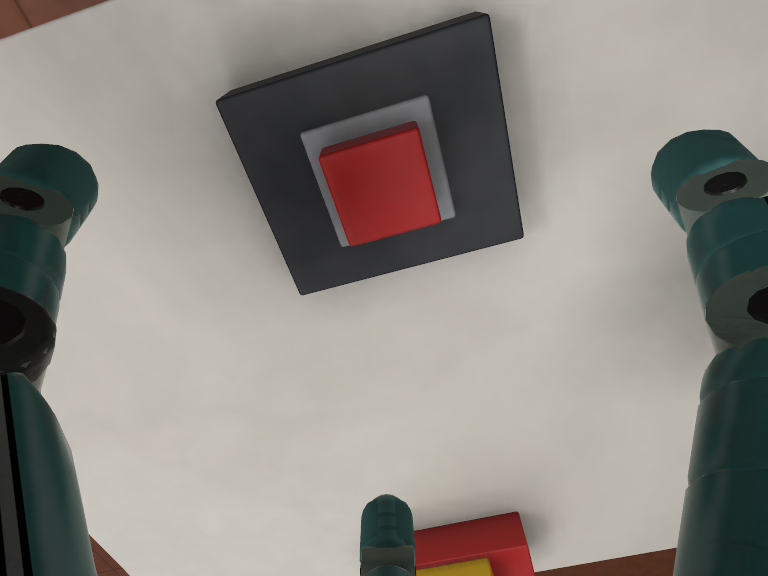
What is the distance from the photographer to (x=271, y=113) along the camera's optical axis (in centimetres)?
26.0

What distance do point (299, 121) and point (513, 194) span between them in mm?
125

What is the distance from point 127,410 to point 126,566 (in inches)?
9.00

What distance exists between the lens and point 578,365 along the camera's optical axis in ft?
1.279

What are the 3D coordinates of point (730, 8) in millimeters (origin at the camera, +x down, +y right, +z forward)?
(-149, 184, 265)

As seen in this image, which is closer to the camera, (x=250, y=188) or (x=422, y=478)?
(x=250, y=188)

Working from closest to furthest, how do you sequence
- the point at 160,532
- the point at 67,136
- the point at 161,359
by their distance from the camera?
the point at 67,136
the point at 161,359
the point at 160,532

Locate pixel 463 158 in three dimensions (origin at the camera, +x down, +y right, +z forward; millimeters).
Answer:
(-71, 44, 274)

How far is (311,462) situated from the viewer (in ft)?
1.449

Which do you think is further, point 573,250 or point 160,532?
point 160,532

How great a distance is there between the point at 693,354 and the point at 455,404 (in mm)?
188

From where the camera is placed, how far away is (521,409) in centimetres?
41.3

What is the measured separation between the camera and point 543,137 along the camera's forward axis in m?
0.298

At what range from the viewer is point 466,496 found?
18.50 inches

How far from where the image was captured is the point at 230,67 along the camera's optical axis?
0.904ft

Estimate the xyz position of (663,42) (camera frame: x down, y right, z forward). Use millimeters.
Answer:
(-135, 153, 273)

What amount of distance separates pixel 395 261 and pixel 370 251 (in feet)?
0.055

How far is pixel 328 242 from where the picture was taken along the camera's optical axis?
0.979 ft

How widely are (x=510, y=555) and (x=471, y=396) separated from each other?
17.3cm

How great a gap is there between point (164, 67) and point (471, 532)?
45.7cm

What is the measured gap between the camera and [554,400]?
1.341ft

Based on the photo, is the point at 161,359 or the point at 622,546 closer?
the point at 161,359

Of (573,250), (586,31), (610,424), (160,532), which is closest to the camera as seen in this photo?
(586,31)
